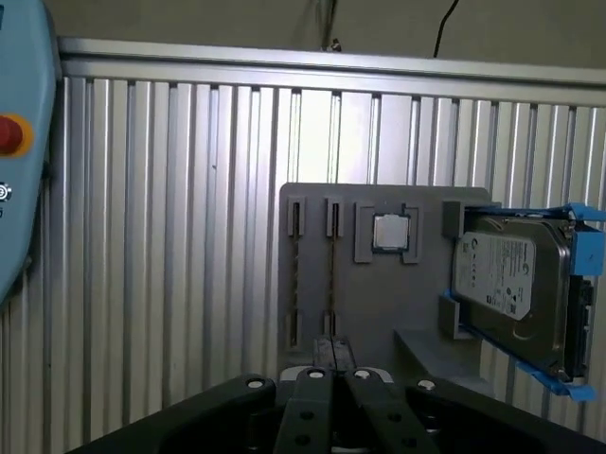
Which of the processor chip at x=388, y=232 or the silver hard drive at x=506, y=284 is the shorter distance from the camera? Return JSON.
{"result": "silver hard drive"}

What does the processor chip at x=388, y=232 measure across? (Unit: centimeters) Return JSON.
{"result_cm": 3.4}

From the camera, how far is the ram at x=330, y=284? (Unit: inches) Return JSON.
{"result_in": 14.5}

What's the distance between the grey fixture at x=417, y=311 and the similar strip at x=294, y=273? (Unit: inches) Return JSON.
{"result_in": 5.0}

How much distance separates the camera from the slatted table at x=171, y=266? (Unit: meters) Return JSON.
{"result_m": 0.368}

